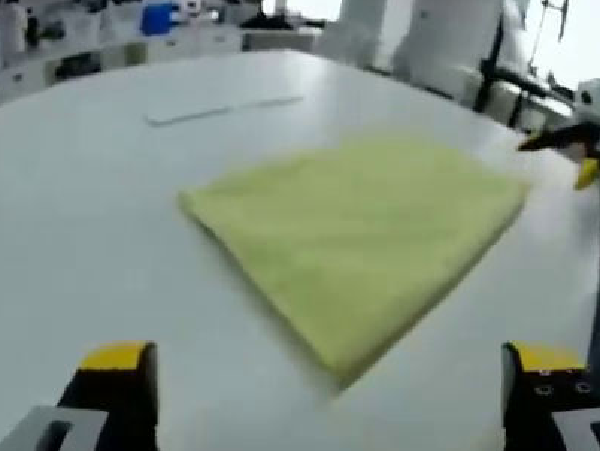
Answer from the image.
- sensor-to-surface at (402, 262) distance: 242 millimetres
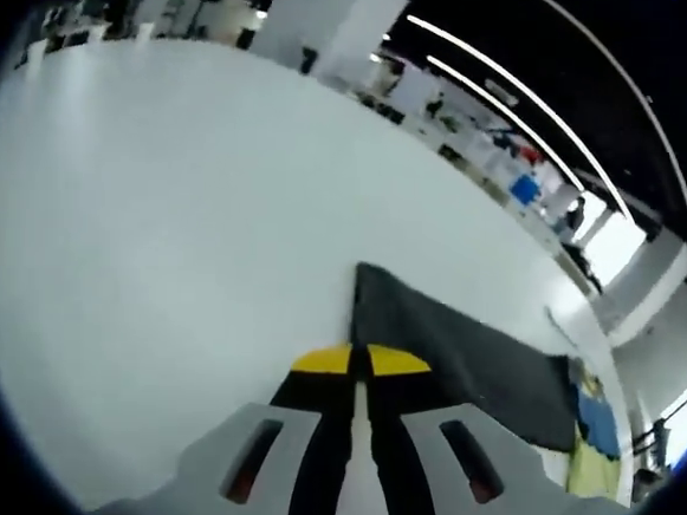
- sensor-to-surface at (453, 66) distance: 4354 millimetres
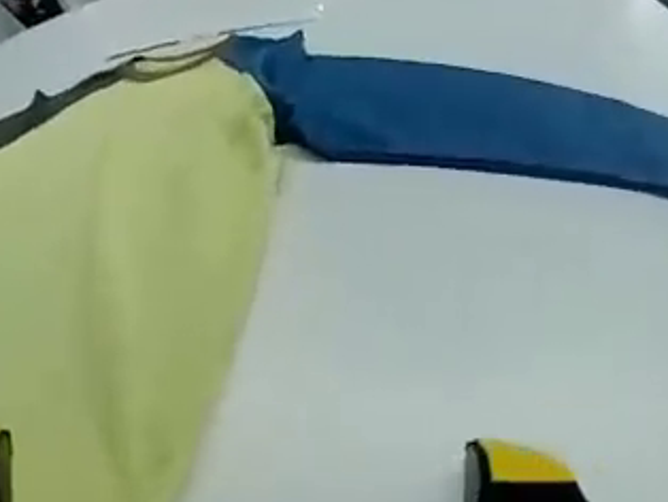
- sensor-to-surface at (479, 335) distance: 165 millimetres
